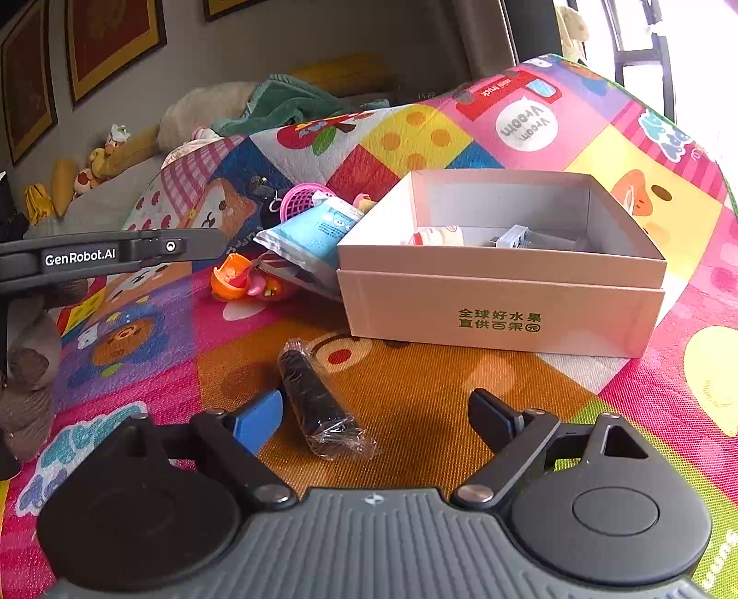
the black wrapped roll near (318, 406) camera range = 156 millimeters
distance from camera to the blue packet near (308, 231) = 258 millimeters
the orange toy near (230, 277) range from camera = 306 millimeters
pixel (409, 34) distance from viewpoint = 808 millimeters
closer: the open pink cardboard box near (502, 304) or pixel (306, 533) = pixel (306, 533)
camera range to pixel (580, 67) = 368 millimeters
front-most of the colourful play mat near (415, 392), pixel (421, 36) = the colourful play mat near (415, 392)
